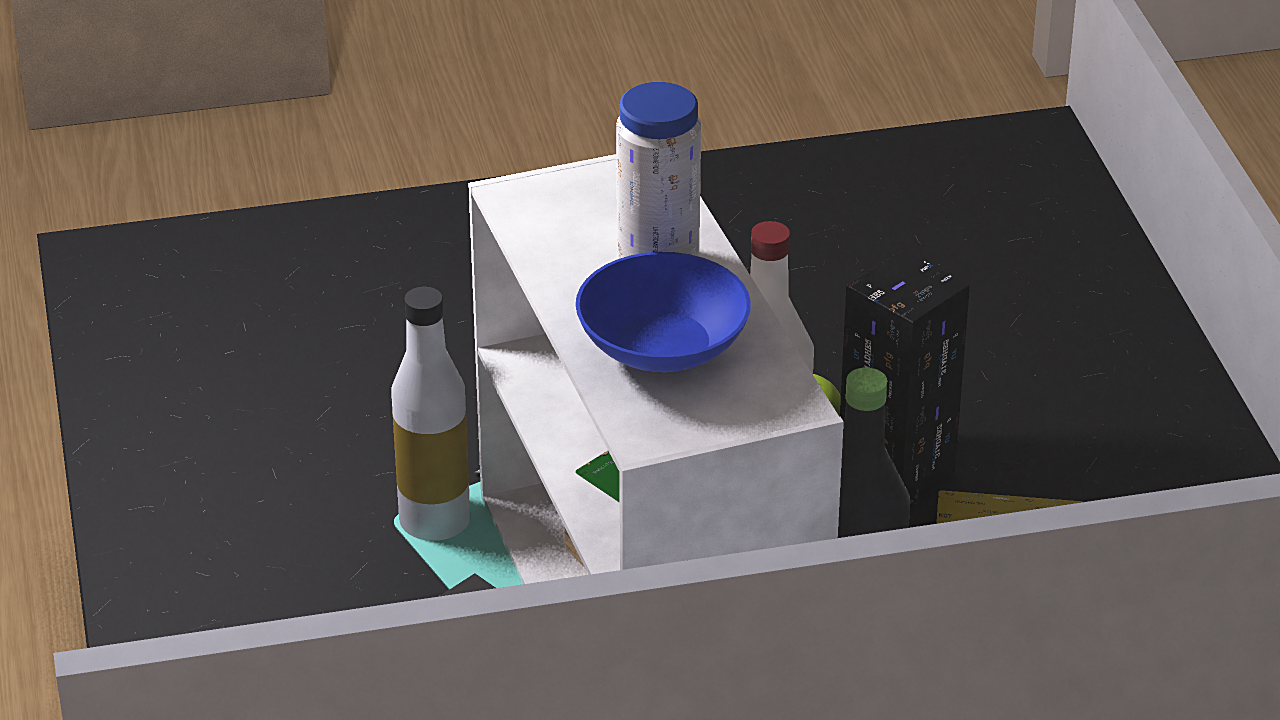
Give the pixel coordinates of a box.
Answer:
(915,358)

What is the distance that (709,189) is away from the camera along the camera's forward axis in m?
3.069

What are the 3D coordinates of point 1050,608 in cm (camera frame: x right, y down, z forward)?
(25.0, 15.1, 193.9)

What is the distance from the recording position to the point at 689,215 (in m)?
2.363

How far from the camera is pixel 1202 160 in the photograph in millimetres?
2836

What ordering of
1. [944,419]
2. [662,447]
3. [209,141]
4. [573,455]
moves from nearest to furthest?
1. [662,447]
2. [573,455]
3. [944,419]
4. [209,141]

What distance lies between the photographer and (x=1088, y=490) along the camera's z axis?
271.7 cm

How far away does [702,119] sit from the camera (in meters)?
4.246

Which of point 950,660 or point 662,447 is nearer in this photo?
point 950,660

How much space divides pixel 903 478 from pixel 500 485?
340 millimetres

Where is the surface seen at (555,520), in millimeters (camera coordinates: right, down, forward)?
(-71, 135, 2674)

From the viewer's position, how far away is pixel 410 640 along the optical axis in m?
1.841

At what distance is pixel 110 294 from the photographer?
2.936 meters

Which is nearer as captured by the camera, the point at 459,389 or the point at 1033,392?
the point at 459,389

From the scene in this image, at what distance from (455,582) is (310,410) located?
10.45 inches

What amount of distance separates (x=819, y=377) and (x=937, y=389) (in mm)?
132

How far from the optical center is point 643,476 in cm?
223.9

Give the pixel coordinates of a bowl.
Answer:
(663,310)

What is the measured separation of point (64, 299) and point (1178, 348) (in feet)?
3.334
